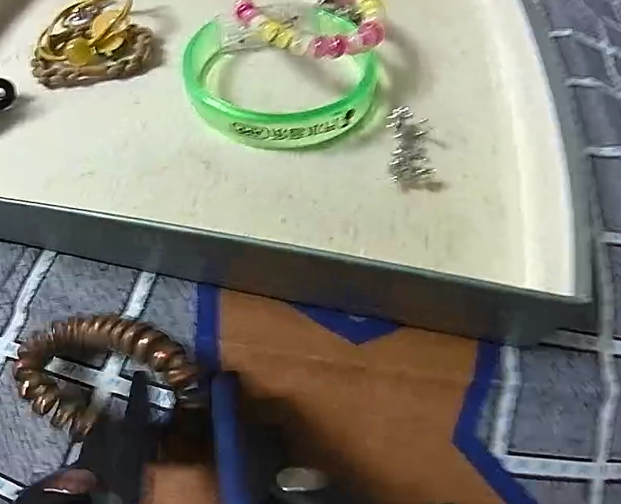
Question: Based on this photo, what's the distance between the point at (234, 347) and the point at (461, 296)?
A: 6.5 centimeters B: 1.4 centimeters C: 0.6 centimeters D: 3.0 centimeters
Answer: A

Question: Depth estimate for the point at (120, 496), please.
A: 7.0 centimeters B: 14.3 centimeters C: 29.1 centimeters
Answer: A

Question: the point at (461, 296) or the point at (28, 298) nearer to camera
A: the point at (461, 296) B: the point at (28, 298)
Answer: A

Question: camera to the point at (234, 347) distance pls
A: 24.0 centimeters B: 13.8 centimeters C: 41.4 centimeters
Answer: B

